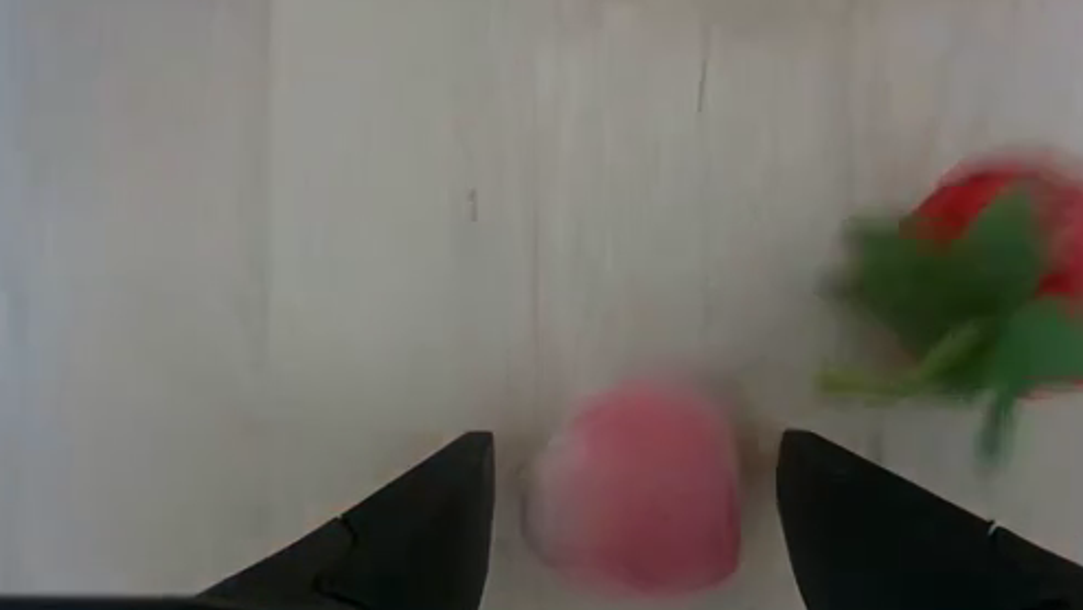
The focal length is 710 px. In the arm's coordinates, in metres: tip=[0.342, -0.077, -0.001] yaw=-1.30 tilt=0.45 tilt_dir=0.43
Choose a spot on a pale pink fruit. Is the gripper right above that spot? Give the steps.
Pale pink fruit: at (639, 516)
Going straight down, the gripper lands at: (620, 466)
Offset right in the picture ~ 0.003 m
Offset up in the picture ~ -0.006 m
Picture right, in the arm's axes = (cos(yaw), sin(yaw)) = (cos(-1.30), sin(-1.30)) = (0.267, -0.964)
Picture up, in the arm's axes = (-sin(yaw), cos(yaw)) = (0.964, 0.267)
Move = offset right * picture right + offset up * picture up = 0.003 * (0.267, -0.964) + (-0.006) * (0.964, 0.267) = (-0.005, -0.004) m
New position = tip + move = (0.342, -0.077) + (-0.005, -0.004) = (0.337, -0.081) m
Distance to move = sqrt((-0.005)**2 + (-0.004)**2) = 0.006 m
Lined up (within 0.02 m)? 0.006 < 0.02, so yes
